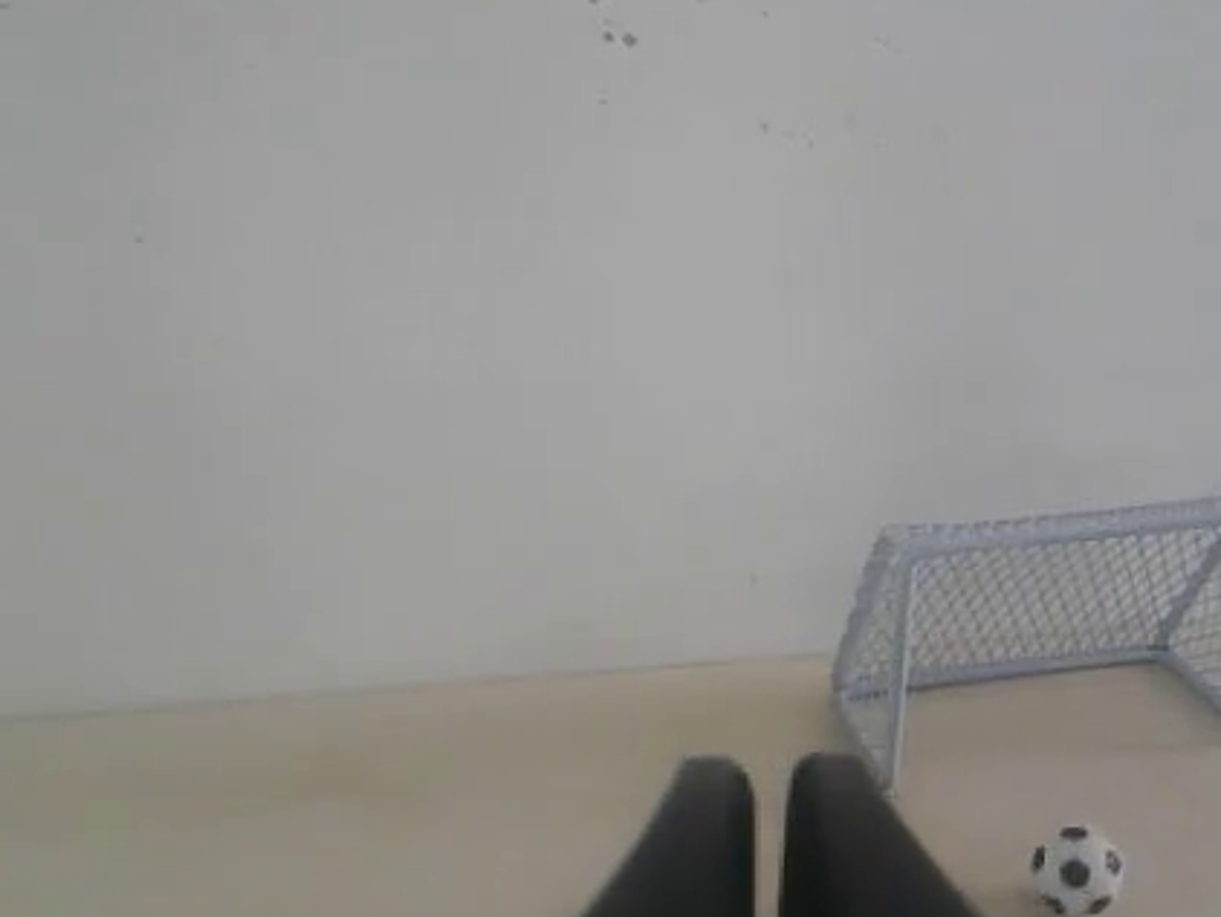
**Question:** Which direction, right or left, would a camera pan that heads toward the goal at (1179, 585)?
**Answer:** right

**Question:** Working up from the photo's lower edge, would the soccer ball at (1077, 872) be met later than the goal at (1179, 585)?
**Answer:** no

